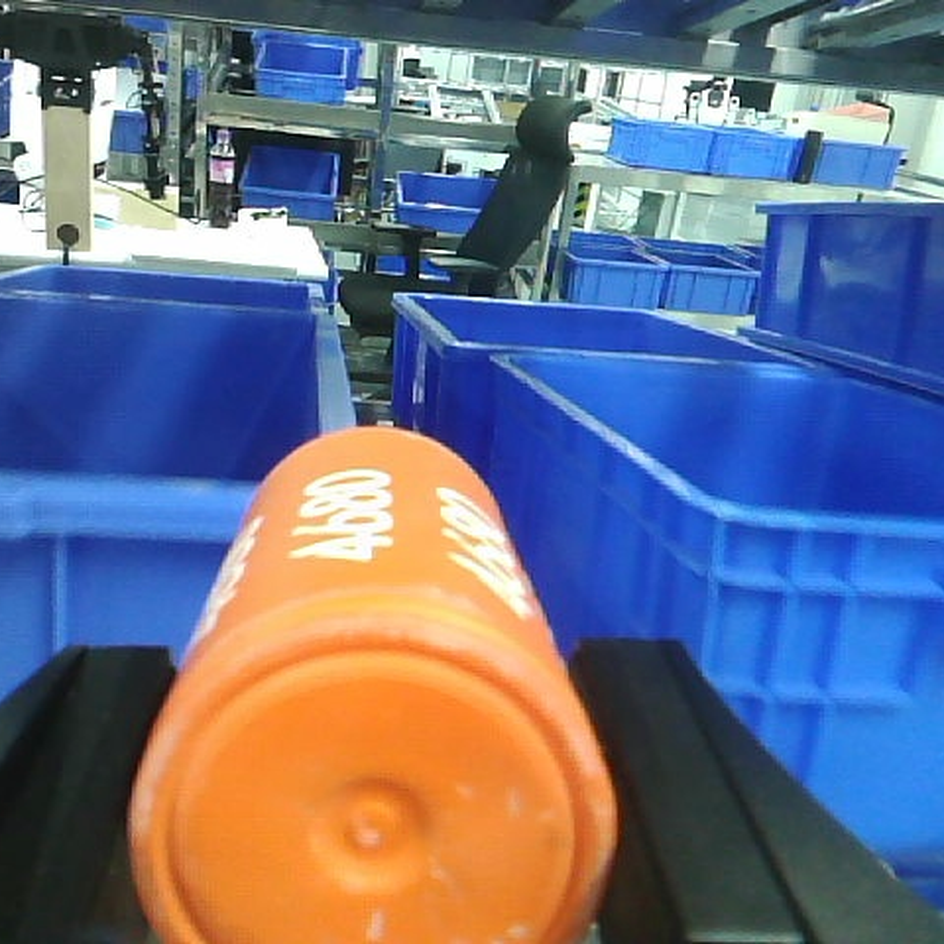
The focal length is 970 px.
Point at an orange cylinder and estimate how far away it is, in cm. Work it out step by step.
Pixel: (374, 767)
Edges: (176, 685), (569, 685)
Span in the image = 569 - 176 = 393 px
Physical span ≈ 3.7 cm
Distance from the camera = focal length * physical span / span in the image = 970 * 3.7 / 393 = 9.1 cm
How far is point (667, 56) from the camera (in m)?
1.067
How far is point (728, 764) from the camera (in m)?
0.088
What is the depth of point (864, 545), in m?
0.372
